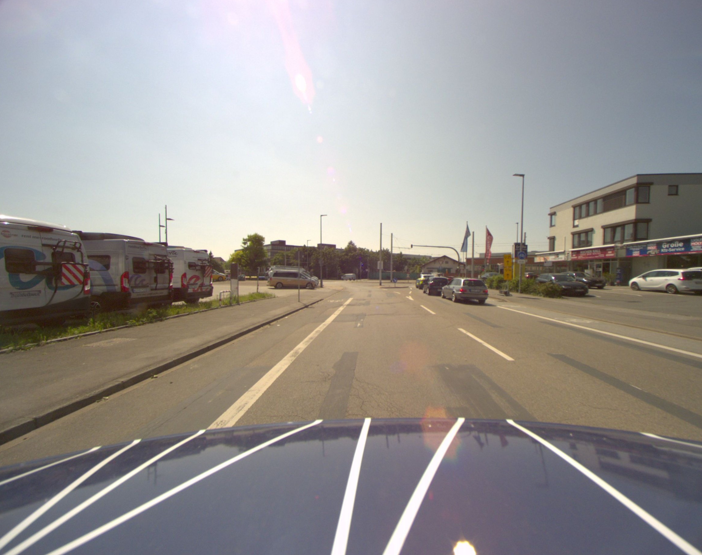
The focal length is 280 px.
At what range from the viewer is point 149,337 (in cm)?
742

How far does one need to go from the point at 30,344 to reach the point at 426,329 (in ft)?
29.7

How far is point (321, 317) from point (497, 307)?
30.8 ft

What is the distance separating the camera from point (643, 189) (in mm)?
26373

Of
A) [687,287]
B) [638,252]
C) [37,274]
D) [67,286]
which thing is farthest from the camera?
[638,252]

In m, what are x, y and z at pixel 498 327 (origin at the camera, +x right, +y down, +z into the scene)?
(4.72, 1.59, 8.46)

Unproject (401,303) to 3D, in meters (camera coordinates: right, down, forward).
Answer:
(3.09, 1.53, 16.16)

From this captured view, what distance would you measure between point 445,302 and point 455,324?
768 centimetres

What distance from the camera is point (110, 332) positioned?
7511 millimetres

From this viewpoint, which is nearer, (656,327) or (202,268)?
(656,327)

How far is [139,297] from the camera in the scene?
9253 mm

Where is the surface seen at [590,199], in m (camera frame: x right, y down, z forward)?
(28.44, -9.20, 30.89)

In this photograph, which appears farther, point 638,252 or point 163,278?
point 638,252

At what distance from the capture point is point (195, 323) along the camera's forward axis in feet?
31.0

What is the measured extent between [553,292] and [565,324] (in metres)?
9.52

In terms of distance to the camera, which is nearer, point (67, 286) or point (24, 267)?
point (67, 286)

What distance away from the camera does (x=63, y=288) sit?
23.4ft

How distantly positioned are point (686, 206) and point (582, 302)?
2240 cm

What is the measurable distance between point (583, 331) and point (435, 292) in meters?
12.0

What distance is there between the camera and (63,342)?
6464 millimetres

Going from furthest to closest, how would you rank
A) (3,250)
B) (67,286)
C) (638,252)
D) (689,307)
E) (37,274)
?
(638,252)
(689,307)
(67,286)
(37,274)
(3,250)

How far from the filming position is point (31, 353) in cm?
577

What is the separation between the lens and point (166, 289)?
10.3 metres
